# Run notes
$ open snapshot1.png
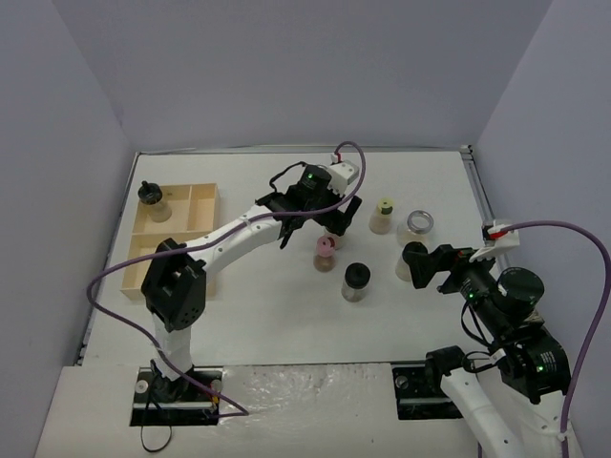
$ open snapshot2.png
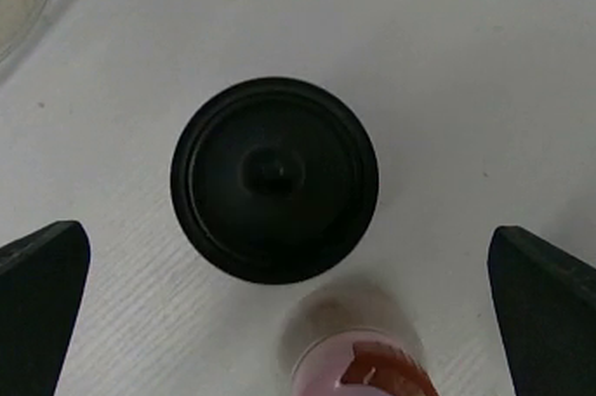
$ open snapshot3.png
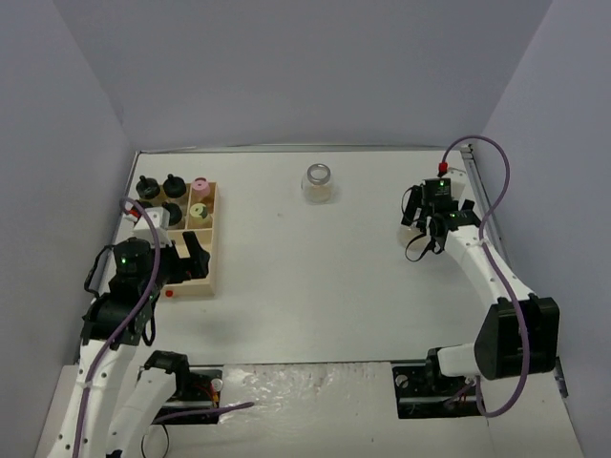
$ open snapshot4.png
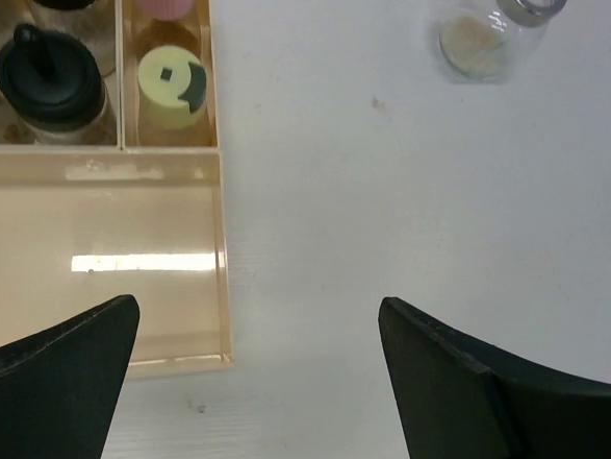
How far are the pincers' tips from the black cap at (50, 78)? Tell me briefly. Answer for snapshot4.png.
Approximately 219 millimeters.

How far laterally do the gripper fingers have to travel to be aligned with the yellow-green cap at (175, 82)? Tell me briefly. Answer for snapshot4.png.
63 millimeters left, more or less.

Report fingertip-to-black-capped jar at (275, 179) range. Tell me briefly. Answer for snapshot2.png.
Close to 44 millimeters.

